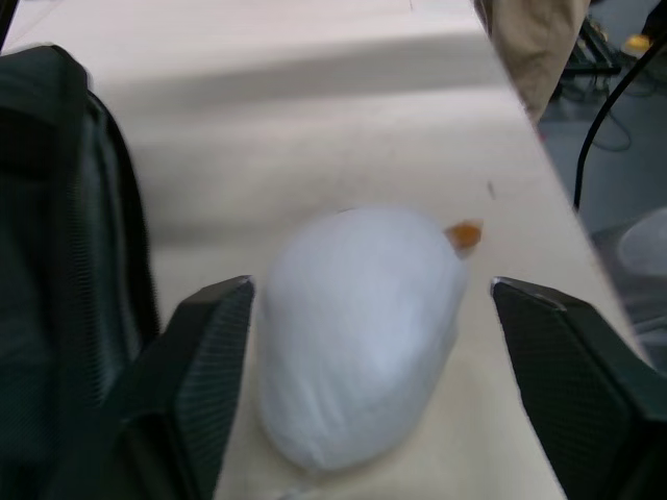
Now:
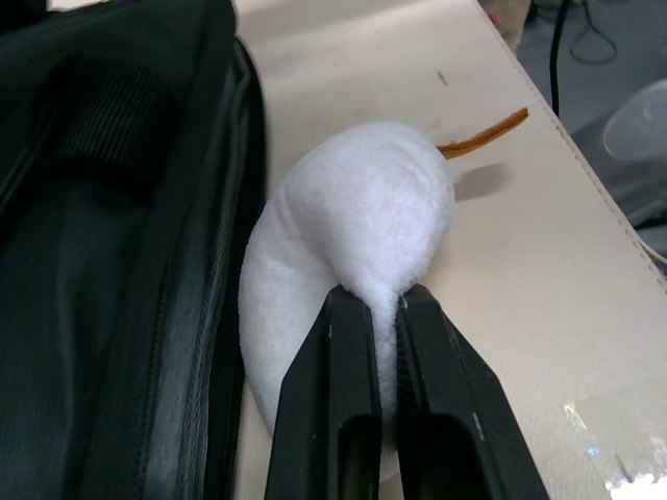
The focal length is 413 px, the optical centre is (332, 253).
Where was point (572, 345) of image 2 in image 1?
hidden
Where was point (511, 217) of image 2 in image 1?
hidden
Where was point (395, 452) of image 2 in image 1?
on the gripper
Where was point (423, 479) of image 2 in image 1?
on the gripper
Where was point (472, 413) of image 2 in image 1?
on the gripper
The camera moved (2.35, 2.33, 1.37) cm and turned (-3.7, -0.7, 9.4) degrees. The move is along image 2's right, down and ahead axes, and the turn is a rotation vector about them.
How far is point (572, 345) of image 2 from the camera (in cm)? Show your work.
Match in image 1: hidden, so can't triangulate
Depth ≈ 10.7 cm
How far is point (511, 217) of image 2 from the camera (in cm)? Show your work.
Match in image 1: hidden, so can't triangulate
Depth ≈ 13.1 cm
